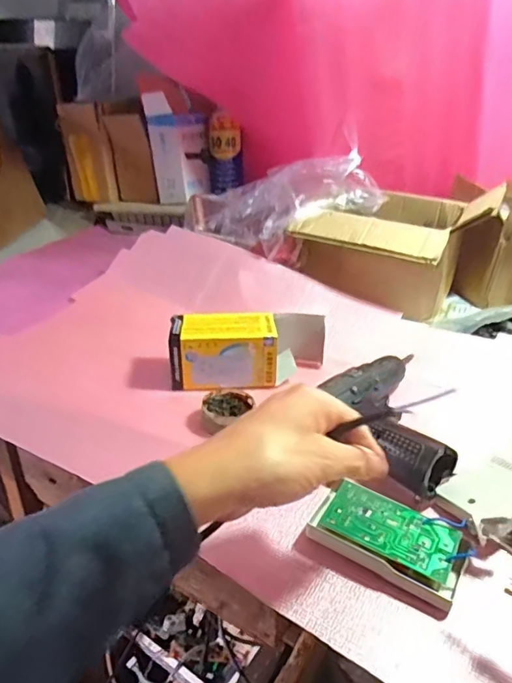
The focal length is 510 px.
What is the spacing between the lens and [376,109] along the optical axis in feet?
2.57

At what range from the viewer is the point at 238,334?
55.6 cm

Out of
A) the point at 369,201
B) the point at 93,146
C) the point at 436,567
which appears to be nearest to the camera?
the point at 436,567

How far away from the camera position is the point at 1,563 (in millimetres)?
253

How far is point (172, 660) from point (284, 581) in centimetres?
60.0

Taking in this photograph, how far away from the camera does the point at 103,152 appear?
1.01 m

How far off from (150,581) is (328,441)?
13.0 cm

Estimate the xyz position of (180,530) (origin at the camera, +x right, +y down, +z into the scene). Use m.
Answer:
(-0.041, 0.101, 0.275)

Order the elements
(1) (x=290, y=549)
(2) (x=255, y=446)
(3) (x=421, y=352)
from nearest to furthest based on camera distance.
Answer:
(2) (x=255, y=446), (1) (x=290, y=549), (3) (x=421, y=352)

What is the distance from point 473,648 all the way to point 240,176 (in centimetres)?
88.8

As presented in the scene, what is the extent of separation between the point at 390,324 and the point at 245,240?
0.815 ft

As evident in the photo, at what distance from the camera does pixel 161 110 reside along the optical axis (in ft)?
2.98

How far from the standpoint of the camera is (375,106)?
2.558 feet

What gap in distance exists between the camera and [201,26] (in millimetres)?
794

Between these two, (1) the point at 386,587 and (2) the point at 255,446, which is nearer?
(2) the point at 255,446

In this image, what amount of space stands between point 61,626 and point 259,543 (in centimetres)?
18.1

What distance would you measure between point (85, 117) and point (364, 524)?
35.20 inches

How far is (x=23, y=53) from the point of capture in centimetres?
104.9

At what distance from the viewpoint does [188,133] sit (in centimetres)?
92.8

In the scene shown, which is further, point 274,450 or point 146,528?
point 274,450

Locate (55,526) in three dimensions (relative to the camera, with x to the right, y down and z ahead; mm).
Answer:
(-103, 95, 265)

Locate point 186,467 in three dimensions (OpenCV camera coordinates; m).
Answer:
(-0.038, 0.070, 0.285)
